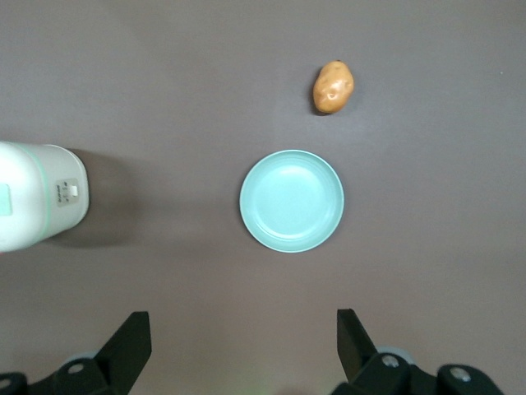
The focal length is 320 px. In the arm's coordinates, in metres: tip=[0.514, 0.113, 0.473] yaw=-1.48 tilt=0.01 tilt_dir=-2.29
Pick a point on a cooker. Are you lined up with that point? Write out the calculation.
Cooker: pixel (37, 206)
Where the gripper would land: (260, 192)
Error right in the picture ~ -0.321 m
Error up in the picture ~ 0.005 m (measured in the arm's xy plane; from this camera angle, the point appears below the landing spot)
Picture right, in the arm's axes = (cos(yaw), sin(yaw)) = (cos(-1.48), sin(-1.48)) = (0.091, -0.996)
Picture up, in the arm's axes = (-sin(yaw), cos(yaw)) = (0.996, 0.091)
Move = error right * picture right + error up * picture up = -0.321 * (0.091, -0.996) + 0.005 * (0.996, 0.091) = (-0.024, 0.320) m
Target = tip + move = (0.514, 0.113) + (-0.024, 0.320) = (0.490, 0.433) m
Length of the move = sqrt((-0.024)**2 + 0.320**2) = 0.321 m
Lined up (within 0.02 m)? 0.321 >= 0.02, so no
